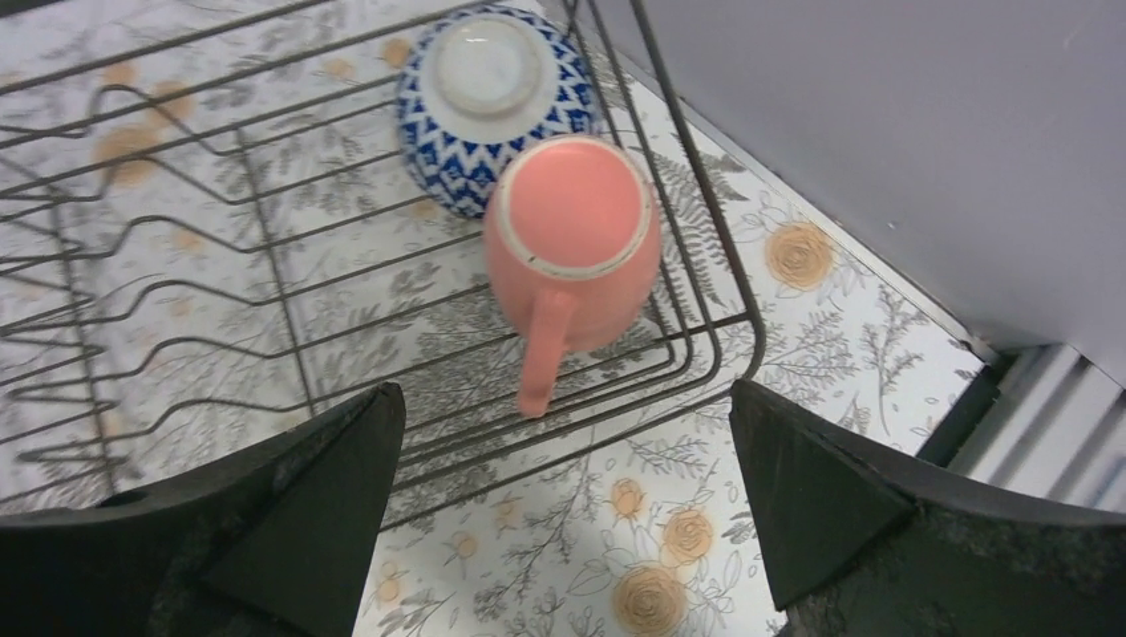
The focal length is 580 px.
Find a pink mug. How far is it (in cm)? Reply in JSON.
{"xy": [572, 224], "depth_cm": 21.0}
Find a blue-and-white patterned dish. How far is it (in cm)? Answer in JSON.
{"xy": [494, 82], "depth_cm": 27.0}
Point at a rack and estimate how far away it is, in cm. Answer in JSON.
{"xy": [241, 275], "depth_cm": 33.6}
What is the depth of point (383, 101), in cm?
35.3
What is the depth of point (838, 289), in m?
0.338
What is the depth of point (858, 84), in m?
0.287
